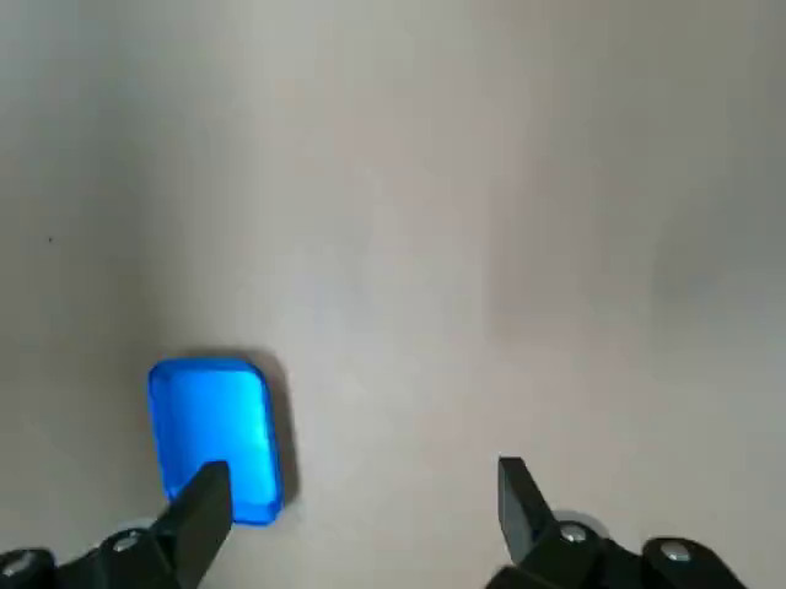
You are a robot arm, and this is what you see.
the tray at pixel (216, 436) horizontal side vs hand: Left
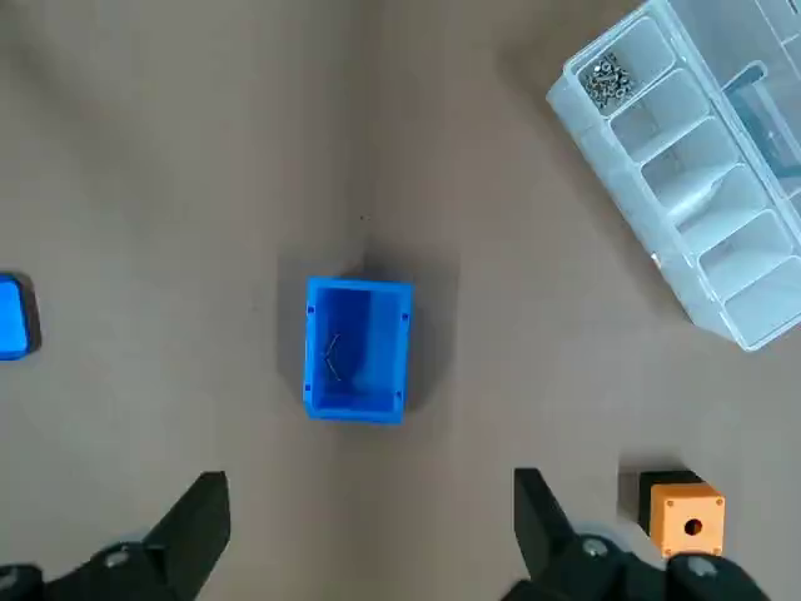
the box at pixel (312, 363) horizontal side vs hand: Left
